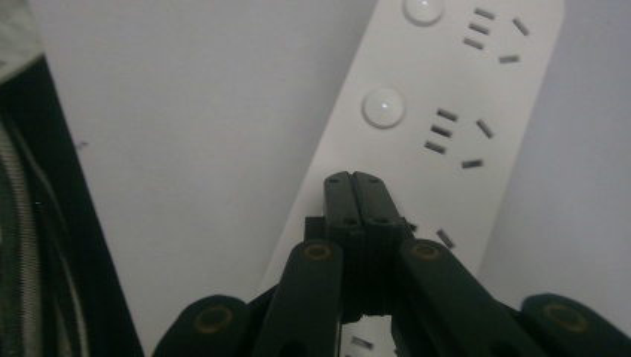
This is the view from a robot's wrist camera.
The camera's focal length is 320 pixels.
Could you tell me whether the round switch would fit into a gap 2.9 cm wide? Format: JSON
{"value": true}
